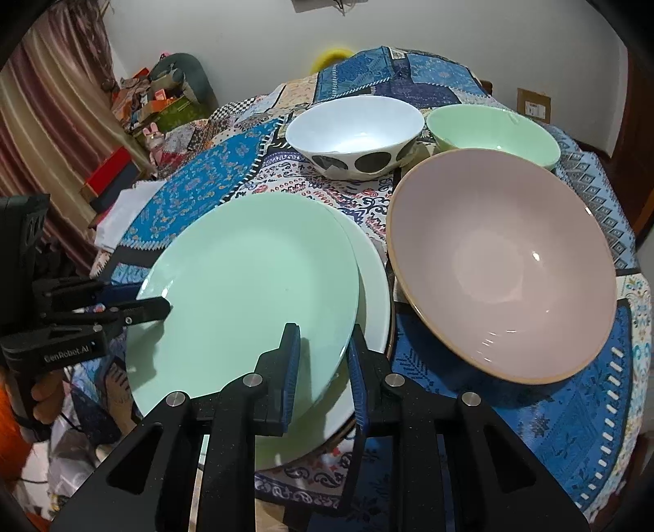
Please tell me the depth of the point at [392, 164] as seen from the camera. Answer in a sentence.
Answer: The picture puts the point at [392, 164] at a depth of 0.212 m.
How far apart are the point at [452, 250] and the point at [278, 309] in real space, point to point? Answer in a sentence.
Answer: distance from the point at [452, 250] to the point at [278, 309] is roughly 0.125 m
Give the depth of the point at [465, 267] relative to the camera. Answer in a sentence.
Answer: From where the picture was taken, the point at [465, 267] is about 0.153 m away.
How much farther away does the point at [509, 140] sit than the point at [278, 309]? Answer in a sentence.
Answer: Along the viewing axis, the point at [509, 140] lies beyond the point at [278, 309] by 0.054 m.
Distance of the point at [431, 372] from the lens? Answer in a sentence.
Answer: From the lens, the point at [431, 372] is about 0.123 m away.
